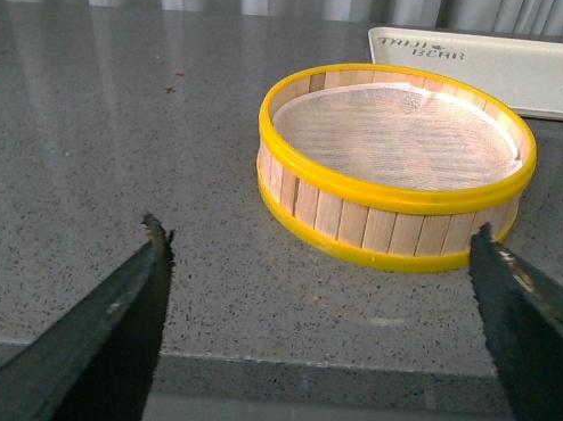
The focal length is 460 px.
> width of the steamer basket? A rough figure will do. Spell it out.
nineteen centimetres
